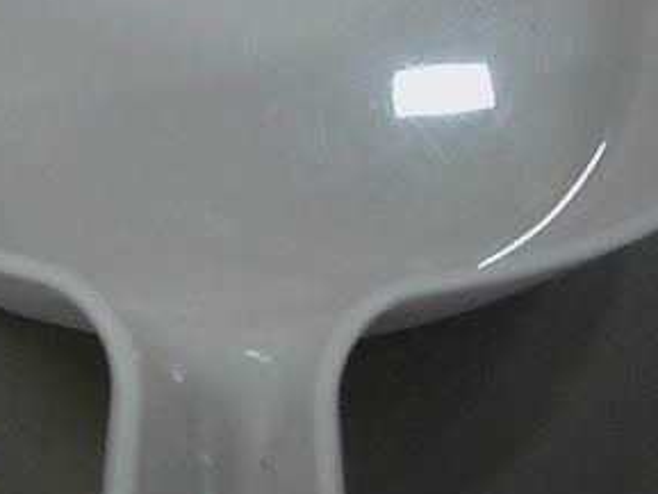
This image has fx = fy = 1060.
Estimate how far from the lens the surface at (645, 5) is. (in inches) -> 9.8
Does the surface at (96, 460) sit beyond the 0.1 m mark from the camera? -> yes
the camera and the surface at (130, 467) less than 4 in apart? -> no
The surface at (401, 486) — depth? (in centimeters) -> 20.9
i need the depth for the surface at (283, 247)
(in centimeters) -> 21.8
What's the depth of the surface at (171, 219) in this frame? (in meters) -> 0.217
